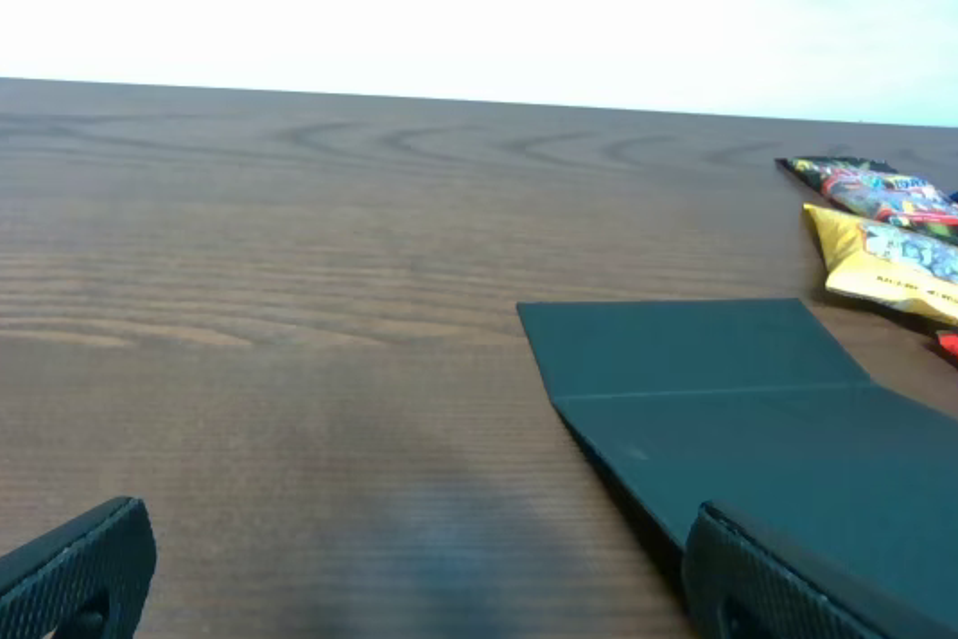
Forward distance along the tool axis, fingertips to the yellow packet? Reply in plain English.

Depth-wise, along the approach, the yellow packet lies in front of the fingers by 28 cm.

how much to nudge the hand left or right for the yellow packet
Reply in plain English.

Measured sideways from the fingers, the position of the yellow packet is 31 cm right.

